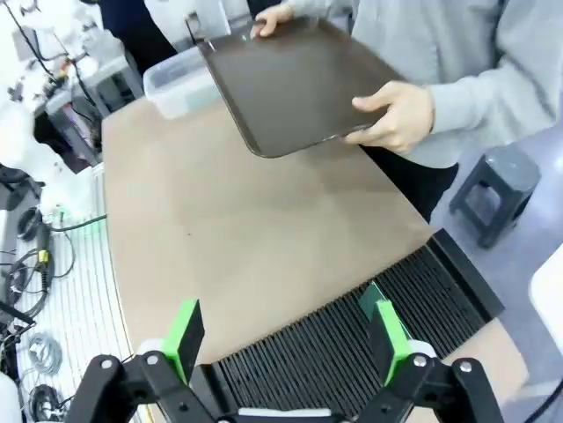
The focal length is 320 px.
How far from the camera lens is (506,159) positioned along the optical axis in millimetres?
1104

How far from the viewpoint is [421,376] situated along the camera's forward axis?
8.2cm

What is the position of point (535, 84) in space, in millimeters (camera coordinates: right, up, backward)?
(367, 193, -318)

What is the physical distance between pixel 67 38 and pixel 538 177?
8.099ft

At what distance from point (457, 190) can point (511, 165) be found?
14.45 inches

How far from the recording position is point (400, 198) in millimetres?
589

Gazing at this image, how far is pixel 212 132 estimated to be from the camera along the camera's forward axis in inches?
30.70

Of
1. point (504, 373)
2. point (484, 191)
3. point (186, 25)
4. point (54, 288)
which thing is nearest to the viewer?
point (504, 373)

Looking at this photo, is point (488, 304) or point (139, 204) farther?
point (139, 204)

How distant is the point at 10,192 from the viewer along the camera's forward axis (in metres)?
2.235

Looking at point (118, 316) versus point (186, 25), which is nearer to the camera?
point (118, 316)

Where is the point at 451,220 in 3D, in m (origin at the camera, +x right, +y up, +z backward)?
(0.883, -0.014, -1.477)

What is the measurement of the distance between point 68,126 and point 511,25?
2233 millimetres

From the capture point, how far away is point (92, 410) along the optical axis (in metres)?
0.064

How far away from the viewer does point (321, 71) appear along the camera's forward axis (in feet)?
1.683

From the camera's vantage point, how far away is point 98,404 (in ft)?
0.221

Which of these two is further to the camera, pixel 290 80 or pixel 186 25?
pixel 186 25

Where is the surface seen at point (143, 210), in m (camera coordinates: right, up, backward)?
(-0.318, 0.018, -0.683)

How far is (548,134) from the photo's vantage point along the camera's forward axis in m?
1.656

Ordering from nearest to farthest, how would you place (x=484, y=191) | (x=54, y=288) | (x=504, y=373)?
(x=504, y=373)
(x=54, y=288)
(x=484, y=191)

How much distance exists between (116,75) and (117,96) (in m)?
0.229

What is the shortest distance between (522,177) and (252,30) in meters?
1.183

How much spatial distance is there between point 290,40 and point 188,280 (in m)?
0.525
